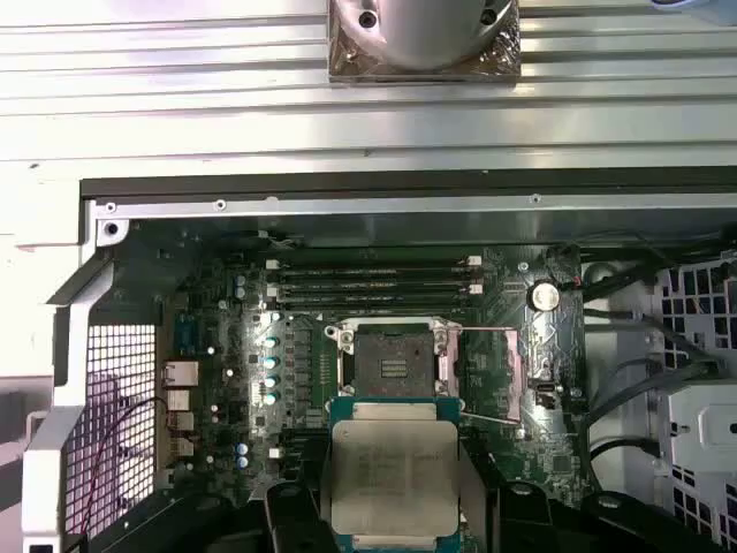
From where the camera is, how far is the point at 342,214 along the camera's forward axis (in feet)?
0.680

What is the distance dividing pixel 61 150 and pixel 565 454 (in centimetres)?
46.7

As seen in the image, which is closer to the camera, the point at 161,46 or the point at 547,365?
the point at 547,365

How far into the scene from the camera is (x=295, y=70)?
1.265ft

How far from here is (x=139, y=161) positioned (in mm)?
377

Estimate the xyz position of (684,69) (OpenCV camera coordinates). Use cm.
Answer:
(26.6, -17.7, 37.7)

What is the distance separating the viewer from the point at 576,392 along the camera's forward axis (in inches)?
13.23

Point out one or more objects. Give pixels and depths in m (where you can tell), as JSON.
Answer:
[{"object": "thin wire lever", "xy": [493, 419]}, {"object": "cpu cover", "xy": [489, 372], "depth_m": 0.339}]

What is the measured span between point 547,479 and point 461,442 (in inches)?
8.97

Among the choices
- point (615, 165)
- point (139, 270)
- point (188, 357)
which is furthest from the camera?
point (615, 165)

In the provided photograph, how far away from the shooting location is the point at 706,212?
20.7 centimetres

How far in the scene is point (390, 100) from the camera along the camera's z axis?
0.382 meters

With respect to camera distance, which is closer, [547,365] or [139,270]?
[139,270]

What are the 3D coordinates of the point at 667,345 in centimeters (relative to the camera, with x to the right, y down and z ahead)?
(22.6, 4.7, 33.9)

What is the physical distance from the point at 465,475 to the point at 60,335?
19.4cm

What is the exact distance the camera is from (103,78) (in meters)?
0.382

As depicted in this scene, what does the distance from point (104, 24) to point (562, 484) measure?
1.713 feet

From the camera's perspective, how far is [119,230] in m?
0.205
